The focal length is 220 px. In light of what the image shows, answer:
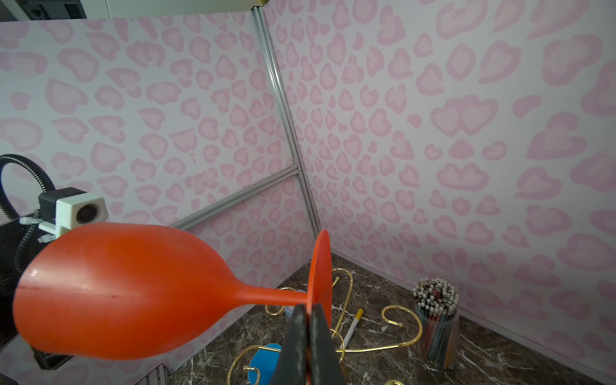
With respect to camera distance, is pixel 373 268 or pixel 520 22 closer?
pixel 520 22

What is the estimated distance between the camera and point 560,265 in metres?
0.425

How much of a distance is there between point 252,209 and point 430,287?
25.43 inches

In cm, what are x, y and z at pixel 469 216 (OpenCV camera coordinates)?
(39.5, 5.2, 52.0)

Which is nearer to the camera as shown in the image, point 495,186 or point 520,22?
point 520,22

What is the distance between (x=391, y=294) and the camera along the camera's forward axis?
0.714 meters

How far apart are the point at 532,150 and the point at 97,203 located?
676mm

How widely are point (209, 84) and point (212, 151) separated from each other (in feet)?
0.684

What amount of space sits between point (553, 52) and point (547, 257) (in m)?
0.357

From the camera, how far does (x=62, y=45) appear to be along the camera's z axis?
52.6cm

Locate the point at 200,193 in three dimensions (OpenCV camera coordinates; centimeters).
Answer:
(-36.6, 0.1, 74.7)

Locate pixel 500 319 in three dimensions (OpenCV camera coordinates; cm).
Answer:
(50.1, 30.2, 55.2)

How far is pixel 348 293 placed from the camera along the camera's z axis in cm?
75.1

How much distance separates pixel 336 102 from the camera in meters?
0.697

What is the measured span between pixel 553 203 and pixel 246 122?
84.6 centimetres

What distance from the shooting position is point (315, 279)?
0.099 m

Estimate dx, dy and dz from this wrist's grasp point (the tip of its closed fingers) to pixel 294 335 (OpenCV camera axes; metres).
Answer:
(-0.003, -0.005, -0.021)

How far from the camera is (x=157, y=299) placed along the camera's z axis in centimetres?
10.7

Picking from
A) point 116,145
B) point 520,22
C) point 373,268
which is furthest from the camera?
point 373,268

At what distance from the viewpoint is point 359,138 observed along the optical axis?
2.244 ft

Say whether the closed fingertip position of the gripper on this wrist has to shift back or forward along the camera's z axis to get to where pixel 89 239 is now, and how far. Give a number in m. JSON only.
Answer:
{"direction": "forward", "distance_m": 0.026}

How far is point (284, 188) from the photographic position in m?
0.946

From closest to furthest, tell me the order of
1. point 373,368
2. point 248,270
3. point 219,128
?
point 373,368 → point 219,128 → point 248,270

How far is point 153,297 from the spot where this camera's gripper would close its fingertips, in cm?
7.6

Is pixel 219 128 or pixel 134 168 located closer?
pixel 134 168

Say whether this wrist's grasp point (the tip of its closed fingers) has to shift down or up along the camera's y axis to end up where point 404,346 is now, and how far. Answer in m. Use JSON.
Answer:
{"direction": "down", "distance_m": 0.318}

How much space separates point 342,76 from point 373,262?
634 millimetres
